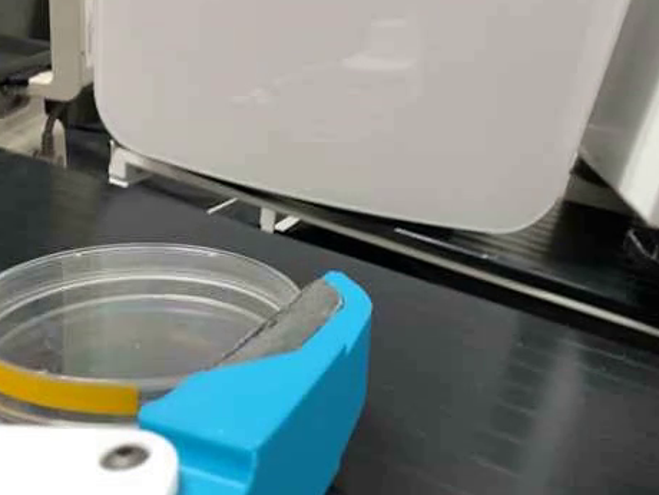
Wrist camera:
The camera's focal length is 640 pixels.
Input: Need depth of the spot at pixel (221, 29) from the camera. Use mm.
Output: 327
Input: Need depth of the spot at pixel (474, 215) from the camera. Use mm.
Output: 332
Input: Need depth of the spot at pixel (403, 162) from the camera. Use mm.
Output: 330
Input: Need depth of the spot at pixel (426, 26) from the camera. Use mm.
Output: 300
Input: Need depth of the spot at pixel (311, 71) from the camera. Use mm.
Output: 323
Input: Need depth of the spot at pixel (331, 145) from the camera. Use mm.
Output: 337
